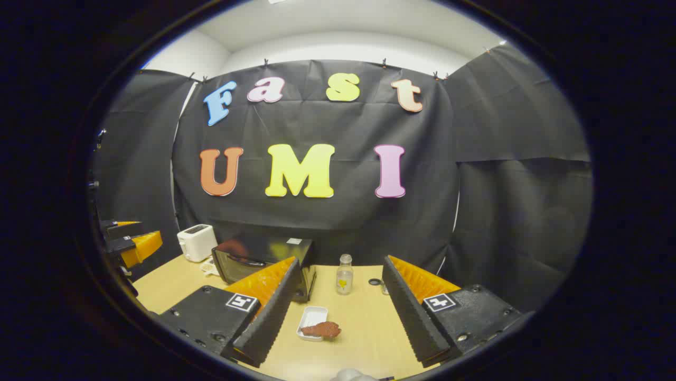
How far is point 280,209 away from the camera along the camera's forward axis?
0.85 metres

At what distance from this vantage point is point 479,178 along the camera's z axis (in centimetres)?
61.6

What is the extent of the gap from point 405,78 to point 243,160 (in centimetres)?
115.3

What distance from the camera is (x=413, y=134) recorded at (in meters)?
0.80

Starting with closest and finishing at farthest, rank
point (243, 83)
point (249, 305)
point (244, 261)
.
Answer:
1. point (249, 305)
2. point (244, 261)
3. point (243, 83)

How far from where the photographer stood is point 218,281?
49.2cm

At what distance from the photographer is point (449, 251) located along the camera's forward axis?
82.2 cm

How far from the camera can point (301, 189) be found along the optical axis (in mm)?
848

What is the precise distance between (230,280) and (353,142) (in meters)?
0.92

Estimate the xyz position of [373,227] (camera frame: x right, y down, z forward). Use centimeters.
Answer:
(18.5, 19.1, 85.9)

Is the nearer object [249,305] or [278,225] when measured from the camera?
[249,305]

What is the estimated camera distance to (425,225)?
2.778ft

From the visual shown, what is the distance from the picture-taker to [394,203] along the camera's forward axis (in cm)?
84.6

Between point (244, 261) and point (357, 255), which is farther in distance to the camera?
point (357, 255)

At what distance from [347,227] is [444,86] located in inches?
48.38

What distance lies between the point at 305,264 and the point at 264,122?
0.84m

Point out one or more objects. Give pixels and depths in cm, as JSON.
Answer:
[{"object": "white tray", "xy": [311, 317], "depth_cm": 37.3}]

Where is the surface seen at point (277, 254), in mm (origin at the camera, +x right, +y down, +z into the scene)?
(-202, 220, 506)
